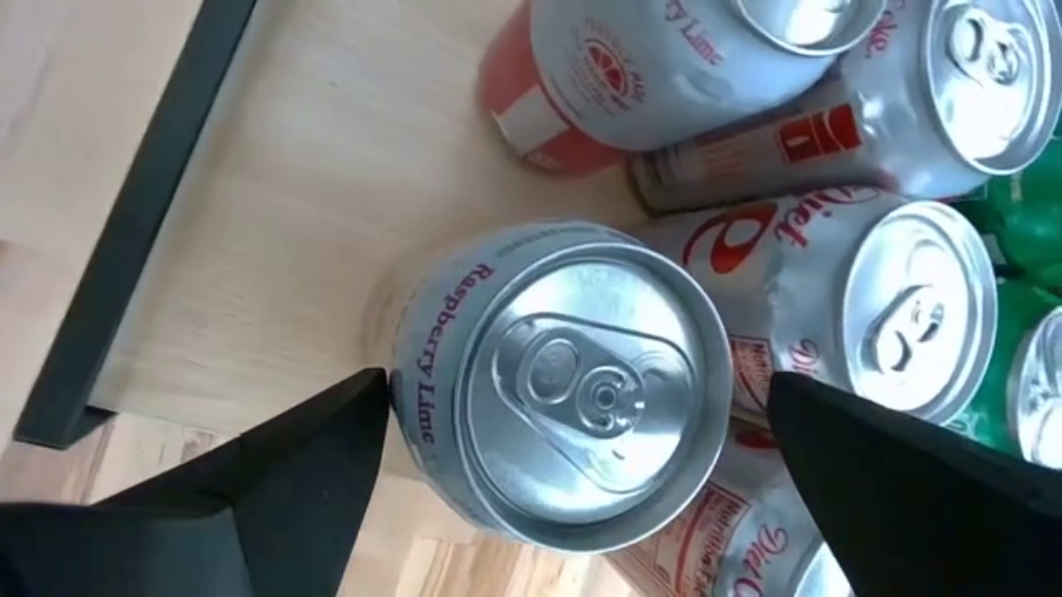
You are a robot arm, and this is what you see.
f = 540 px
Set the gripper width for the can: how wide is it, in millimeters? Tell me briefly.
Looks like 65 millimetres.
The shelf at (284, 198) or the can, which one's closer? Tell me briefly.
Closer: the can
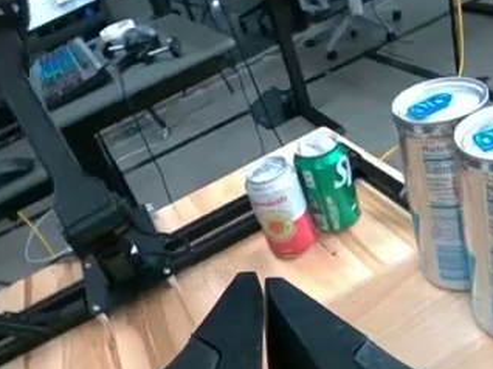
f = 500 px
Set the gripper width for the green can: how wide is it, in millimeters? Tell me briefly.
Looks like 65 millimetres.
